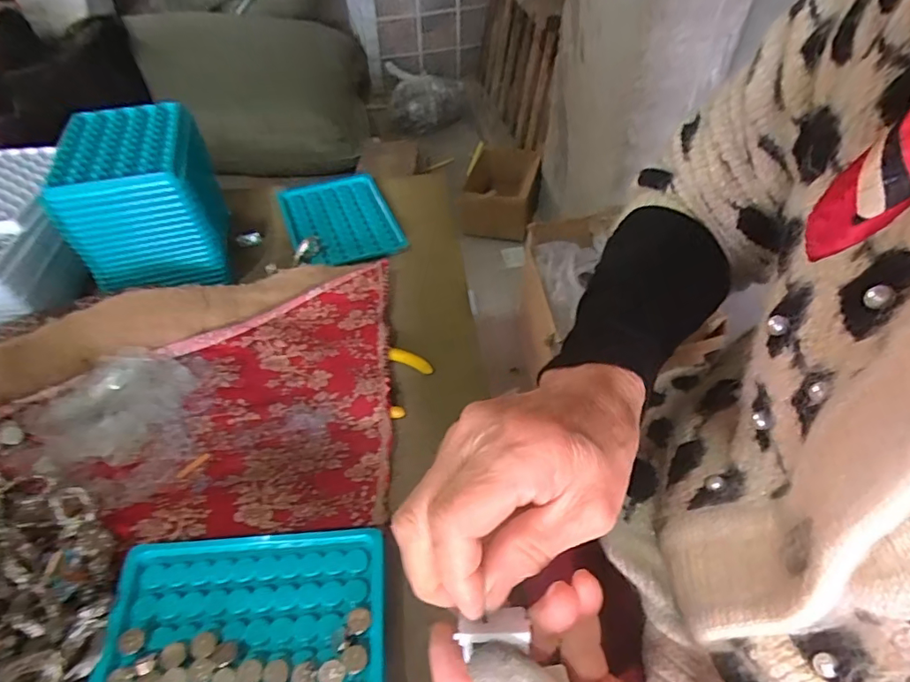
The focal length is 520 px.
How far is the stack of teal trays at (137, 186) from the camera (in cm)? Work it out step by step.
Edges: (41, 197), (223, 197)
True size ≈ 14.8 cm
Apparent size = 223 - 41 = 182 px
Distance = focal length * true size / apparent size = 520 * 14.8 / 182 = 42.3 cm
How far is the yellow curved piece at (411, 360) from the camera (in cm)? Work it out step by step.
Edges: (388, 351), (434, 371)
True size ≈ 3.7 cm
Apparent size = sqrt((434 - 388)^2 + (371 - 351)^2) = 50 px
Distance = focal length * true size / apparent size = 520 * 3.7 / 50 = 38.5 cm
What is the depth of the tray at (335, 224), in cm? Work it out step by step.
Edges: (287, 234), (393, 212)
True size ≈ 10.1 cm
Apparent size = sqrt((393 - 287)^2 + (234 - 212)^2) = 108 px
Distance = focal length * true size / apparent size = 520 * 10.1 / 108 = 48.6 cm
